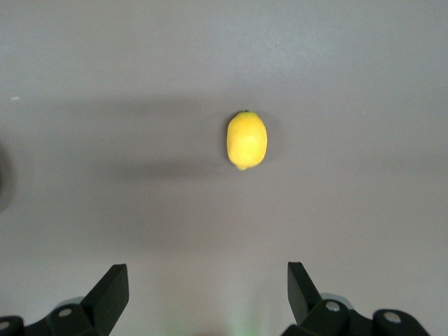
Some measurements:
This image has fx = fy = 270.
**Question:** Work out how far the lemon is from the camera's viewpoint. [centimetres] Round it.
**Answer:** Close to 39 cm.

**Question:** Edge to edge, how wide is the lemon, in centimetres? Round it.
**Answer:** Close to 6 cm.

**Question:** Need the lemon's length. [centimetres] Round it.
**Answer:** It comes to about 9 cm.

